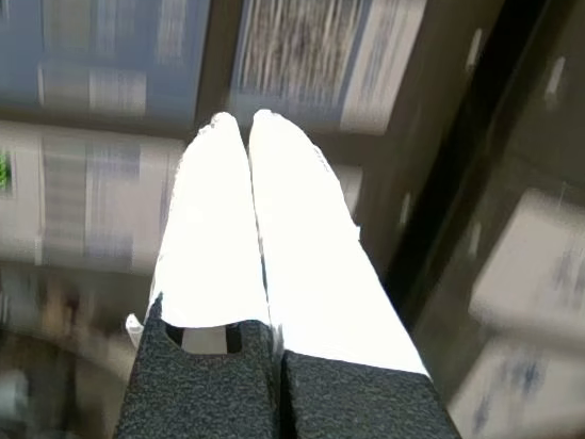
Comparing how far point (494,277) and point (312,14) are from the camera, the farther is point (494,277).
In camera coordinates, point (6,297) has a depth of 53.2 centimetres.
Straight-line distance, point (178,135) to point (494,277): 25.0 centimetres.
Looking through the camera, point (417,162) is about 48.3 centimetres away.
The camera sees point (561,306) at a depth of 52.7 centimetres.
The segment joining point (277,22) and point (561,306) has a length of 29.3 centimetres.
